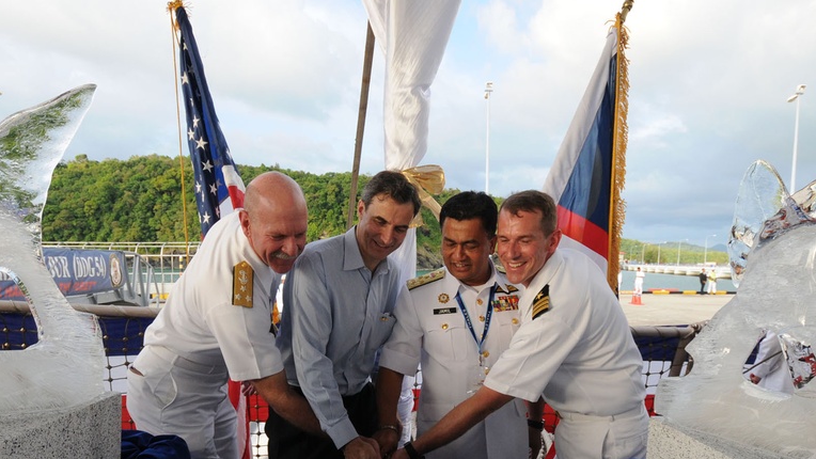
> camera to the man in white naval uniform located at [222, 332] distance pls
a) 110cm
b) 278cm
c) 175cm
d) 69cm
c) 175cm
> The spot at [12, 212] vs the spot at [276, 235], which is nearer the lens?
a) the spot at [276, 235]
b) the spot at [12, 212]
b) the spot at [12, 212]
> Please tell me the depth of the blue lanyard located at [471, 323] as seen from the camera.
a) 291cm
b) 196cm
b) 196cm
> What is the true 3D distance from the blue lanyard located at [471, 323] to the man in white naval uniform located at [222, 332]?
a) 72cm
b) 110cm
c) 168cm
a) 72cm
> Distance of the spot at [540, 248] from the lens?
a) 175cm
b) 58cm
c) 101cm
a) 175cm
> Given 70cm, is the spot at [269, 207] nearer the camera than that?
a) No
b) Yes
a) No
